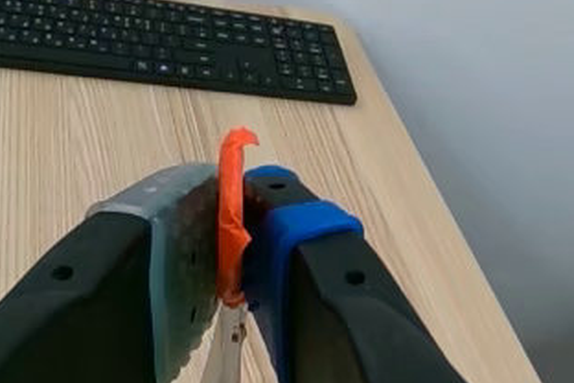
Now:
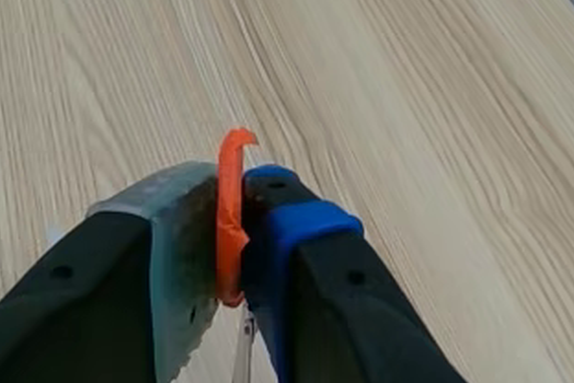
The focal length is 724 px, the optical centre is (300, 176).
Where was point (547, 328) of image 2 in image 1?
out of view
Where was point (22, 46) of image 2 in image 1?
hidden
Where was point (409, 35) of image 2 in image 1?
hidden
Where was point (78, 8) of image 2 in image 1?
hidden
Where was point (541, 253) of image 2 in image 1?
out of view
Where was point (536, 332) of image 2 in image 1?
out of view
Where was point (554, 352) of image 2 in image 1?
out of view
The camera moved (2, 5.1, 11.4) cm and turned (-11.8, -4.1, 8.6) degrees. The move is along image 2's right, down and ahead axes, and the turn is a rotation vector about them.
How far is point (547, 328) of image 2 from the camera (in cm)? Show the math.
Match in image 1: out of view, so can't triangulate
Estimated depth ~ 32.6 cm
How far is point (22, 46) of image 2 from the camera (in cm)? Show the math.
Match in image 1: hidden, so can't triangulate
Estimated depth ~ 37.3 cm
